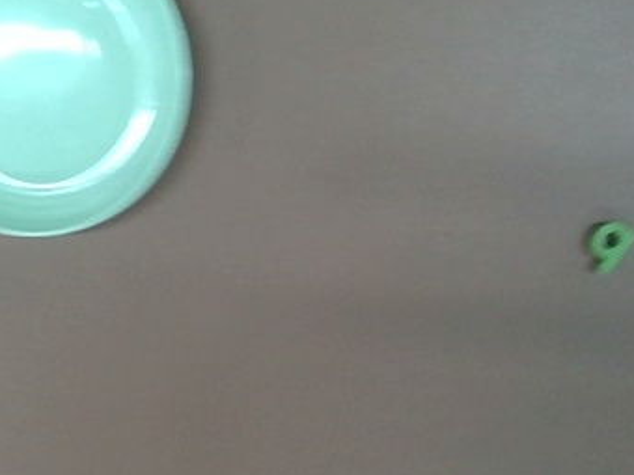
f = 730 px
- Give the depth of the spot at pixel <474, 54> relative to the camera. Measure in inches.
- approximately 19.1 in
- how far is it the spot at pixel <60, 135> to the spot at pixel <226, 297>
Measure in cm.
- approximately 15.6 cm
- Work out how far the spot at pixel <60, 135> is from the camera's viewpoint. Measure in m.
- approximately 0.459 m
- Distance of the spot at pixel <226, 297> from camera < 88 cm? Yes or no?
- yes
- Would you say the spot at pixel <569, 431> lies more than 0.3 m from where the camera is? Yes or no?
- yes
